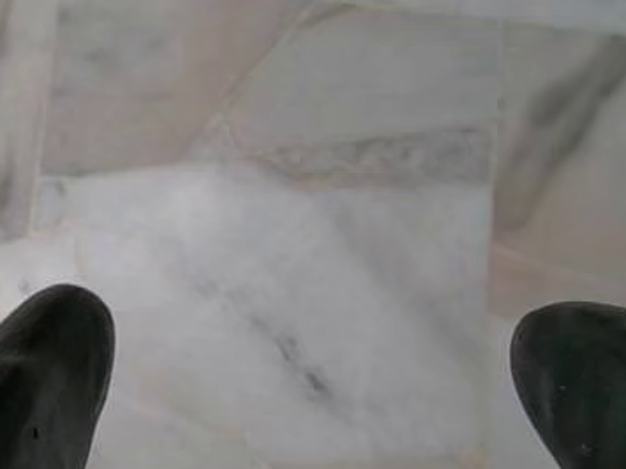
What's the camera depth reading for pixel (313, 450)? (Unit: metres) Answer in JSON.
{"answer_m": 0.654}
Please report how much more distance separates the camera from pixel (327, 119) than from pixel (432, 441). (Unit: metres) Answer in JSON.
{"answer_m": 0.106}
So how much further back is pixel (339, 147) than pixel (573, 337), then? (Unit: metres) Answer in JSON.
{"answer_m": 0.663}
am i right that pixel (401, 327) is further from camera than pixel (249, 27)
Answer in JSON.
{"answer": false}
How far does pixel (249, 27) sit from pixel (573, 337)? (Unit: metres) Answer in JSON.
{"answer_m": 0.764}
